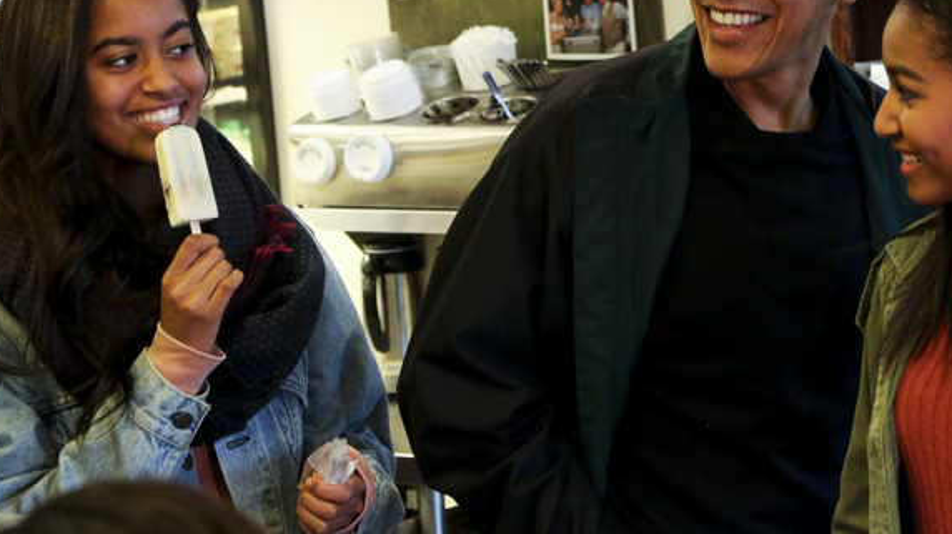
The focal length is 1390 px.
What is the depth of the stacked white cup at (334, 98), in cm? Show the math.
Edges: (325, 70), (340, 120)
True size ≈ 13.5 cm
Apparent size = √((340 - 325)² + (120 - 70)²) = 52 px
Distance from the camera = focal length × true size / apparent size = 1390 × 13.5 / 52 = 360.9 cm
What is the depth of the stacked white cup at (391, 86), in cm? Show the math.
Edges: (362, 101), (417, 80)
True size ≈ 15.2 cm
Apparent size = √((417 - 362)² + (101 - 80)²) = 59 px
Distance from the camera = focal length × true size / apparent size = 1390 × 15.2 / 59 = 358.1 cm
